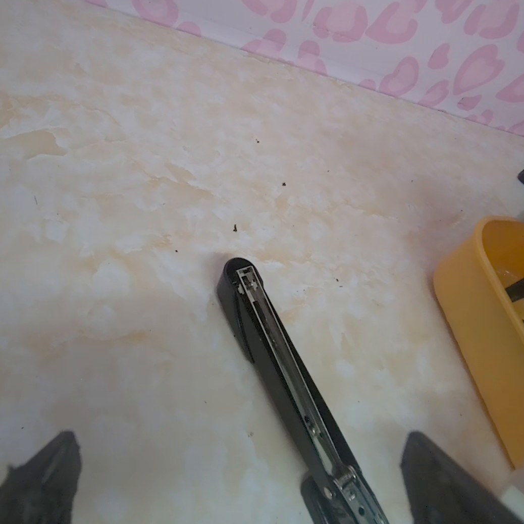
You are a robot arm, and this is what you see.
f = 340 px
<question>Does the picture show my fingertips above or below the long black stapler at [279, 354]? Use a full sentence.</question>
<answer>The fingertips appear below the long black stapler at [279, 354] in the picture.</answer>
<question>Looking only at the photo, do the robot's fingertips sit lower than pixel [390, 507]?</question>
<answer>No.</answer>
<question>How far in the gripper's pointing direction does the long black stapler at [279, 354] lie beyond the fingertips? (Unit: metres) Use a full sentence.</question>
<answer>Depth-wise, along the approach, the long black stapler at [279, 354] lies in front of the fingers by 0.11 m.</answer>
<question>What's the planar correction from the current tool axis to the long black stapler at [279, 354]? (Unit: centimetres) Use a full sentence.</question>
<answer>In the gripper's own frame, pointing the fingers straight at the long black stapler at [279, 354] calls for a shift of 3 cm right and 6 cm down.</answer>
